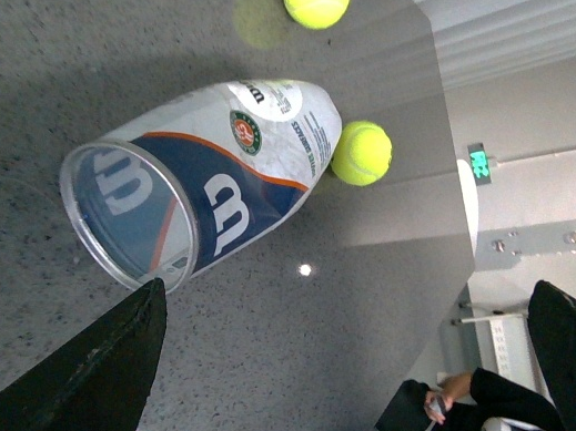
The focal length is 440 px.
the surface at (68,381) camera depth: 6.9 cm.
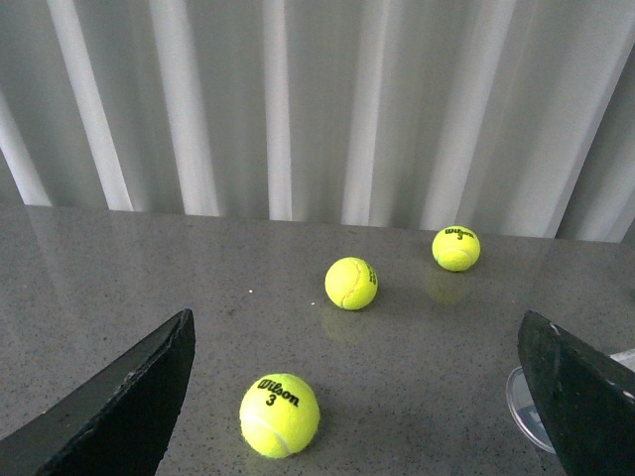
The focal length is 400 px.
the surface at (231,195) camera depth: 71.4 cm.
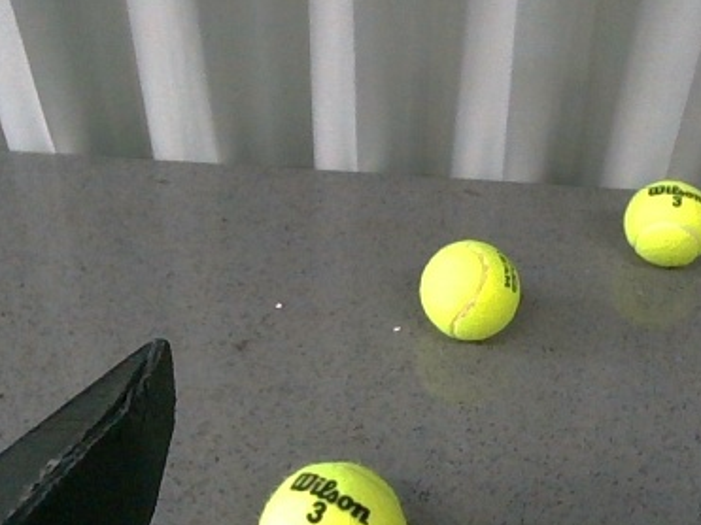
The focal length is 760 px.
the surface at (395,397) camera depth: 47.4 cm.
